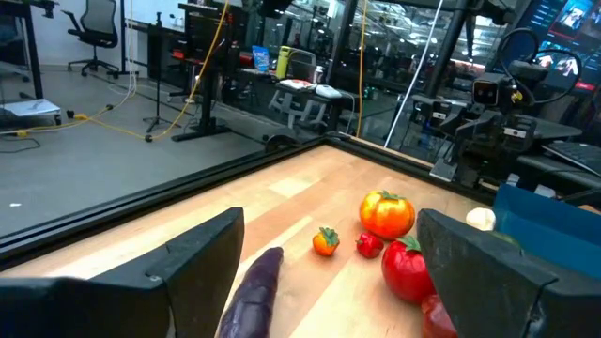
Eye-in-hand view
In this image, the depth of the point at (322, 252) is roughly 38.4 centimetres.
The z-distance from the camera to the point at (262, 203) is 48.1 centimetres.
The estimated depth of the point at (269, 69) from the camera is 283.8 centimetres.
The distance from the camera to the point at (267, 219) comes out to 44.4 centimetres.
The point at (119, 124) has a depth from the camera of 303.8 centimetres.
